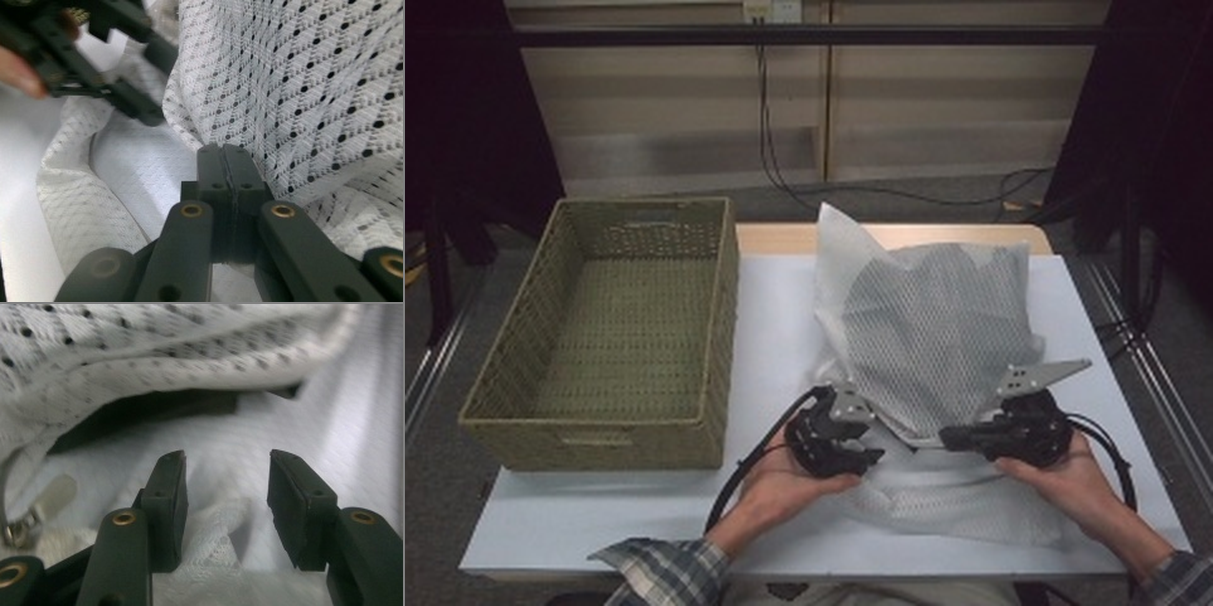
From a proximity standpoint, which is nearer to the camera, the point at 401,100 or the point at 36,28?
the point at 401,100

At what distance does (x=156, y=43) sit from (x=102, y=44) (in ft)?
0.30

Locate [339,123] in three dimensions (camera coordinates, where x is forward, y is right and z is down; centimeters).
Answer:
(8.9, 4.4, -0.9)

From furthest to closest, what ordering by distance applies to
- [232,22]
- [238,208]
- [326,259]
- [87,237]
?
[87,237]
[232,22]
[238,208]
[326,259]

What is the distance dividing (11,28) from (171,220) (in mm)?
157

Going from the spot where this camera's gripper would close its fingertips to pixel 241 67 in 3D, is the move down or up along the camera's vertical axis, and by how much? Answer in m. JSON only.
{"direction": "up", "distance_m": 0.037}

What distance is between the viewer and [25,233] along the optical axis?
17.6 cm

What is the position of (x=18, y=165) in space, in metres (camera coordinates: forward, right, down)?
(0.207, -0.142, 0.011)

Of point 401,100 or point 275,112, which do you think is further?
point 275,112

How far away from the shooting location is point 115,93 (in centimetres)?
16.6

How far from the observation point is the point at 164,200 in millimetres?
160

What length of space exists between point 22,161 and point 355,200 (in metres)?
0.22

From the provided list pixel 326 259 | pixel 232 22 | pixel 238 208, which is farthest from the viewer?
pixel 232 22

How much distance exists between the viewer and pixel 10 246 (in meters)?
0.17

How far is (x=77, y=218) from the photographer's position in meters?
0.16

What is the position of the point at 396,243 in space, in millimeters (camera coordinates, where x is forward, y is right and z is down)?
(78, 55, 26)

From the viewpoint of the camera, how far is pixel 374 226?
3.22 inches

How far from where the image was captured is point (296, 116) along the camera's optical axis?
0.09 metres

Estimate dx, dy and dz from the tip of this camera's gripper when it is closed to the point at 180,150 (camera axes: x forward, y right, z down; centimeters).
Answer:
(6.2, -2.0, -0.7)

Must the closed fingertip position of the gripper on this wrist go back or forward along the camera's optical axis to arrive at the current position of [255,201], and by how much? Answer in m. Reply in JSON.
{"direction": "back", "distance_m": 0.035}

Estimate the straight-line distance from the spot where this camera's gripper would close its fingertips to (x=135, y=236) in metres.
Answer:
0.07

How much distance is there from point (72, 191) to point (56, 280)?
52mm

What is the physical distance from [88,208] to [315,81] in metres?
0.14

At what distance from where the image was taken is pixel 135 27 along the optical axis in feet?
0.62

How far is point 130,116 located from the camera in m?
0.18

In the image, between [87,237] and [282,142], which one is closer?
[282,142]

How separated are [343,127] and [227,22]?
5.8cm
